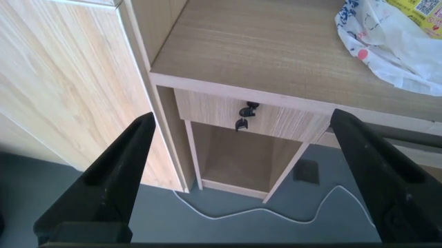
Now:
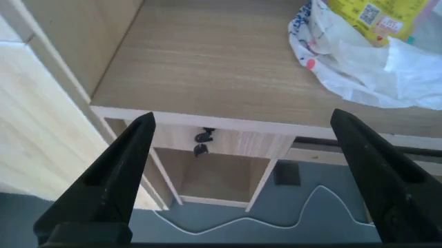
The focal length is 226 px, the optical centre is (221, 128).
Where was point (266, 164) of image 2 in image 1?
[296, 150]
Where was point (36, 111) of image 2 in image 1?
[100, 74]
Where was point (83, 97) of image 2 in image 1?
[145, 65]
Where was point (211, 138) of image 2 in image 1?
[254, 114]
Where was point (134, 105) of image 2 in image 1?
[188, 74]
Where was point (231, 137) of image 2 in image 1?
[271, 116]
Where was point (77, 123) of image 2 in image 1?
[134, 89]
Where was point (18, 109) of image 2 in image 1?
[85, 71]
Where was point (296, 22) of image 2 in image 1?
[343, 14]
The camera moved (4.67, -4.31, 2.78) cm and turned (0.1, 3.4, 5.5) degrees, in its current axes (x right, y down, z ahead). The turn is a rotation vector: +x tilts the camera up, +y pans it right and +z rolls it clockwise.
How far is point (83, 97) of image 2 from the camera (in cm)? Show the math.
Same point in image 1: (145, 65)
Lens distortion: small
Without the rotation = (145, 65) rotated by (-0.1, -3.4, -5.5) degrees = (124, 72)
Shift in x = 124 - 83 = 41 px
Pixels from centre = 124 - 221 = -97 px
Depth = (focal length * move right - pixels from centre * move ahead) / shift = (226 * 4.67 - (-97) * 2.78) / 41 = (1055.42 - (-269.66)) / 41 = 1325.08 / 41 = 32.3 cm
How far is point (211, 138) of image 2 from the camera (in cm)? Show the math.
Same point in image 1: (254, 114)
Lens distortion: small
Without the rotation = (254, 114) rotated by (-0.1, -3.4, -5.5) degrees = (239, 112)
Shift in x = 239 - 211 = 28 px
Pixels from centre = 239 - 221 = 18 px
Depth = (focal length * move right - pixels from centre * move ahead) / shift = (226 * 4.67 - 18 * 2.78) / 28 = (1055.42 - 50.04) / 28 = 1005.38 / 28 = 35.9 cm
